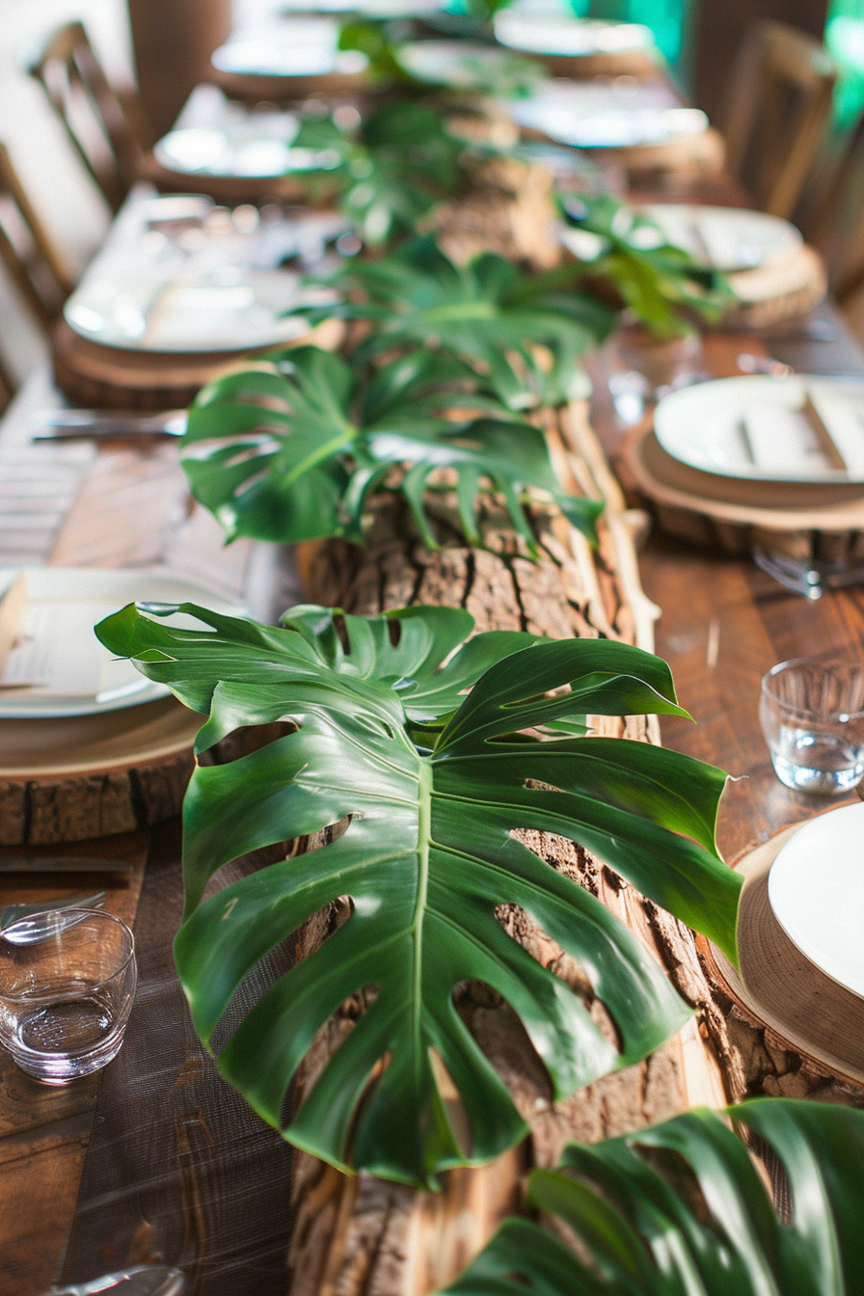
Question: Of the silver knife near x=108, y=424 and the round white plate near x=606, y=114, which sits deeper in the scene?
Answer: It would be the round white plate.

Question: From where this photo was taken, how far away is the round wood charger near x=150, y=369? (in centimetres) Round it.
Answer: Somewhere near 174 centimetres.

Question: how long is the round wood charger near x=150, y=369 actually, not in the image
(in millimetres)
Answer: It measures roughly 279 millimetres.

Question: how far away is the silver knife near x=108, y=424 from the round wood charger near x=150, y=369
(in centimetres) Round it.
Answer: I get 9 centimetres.

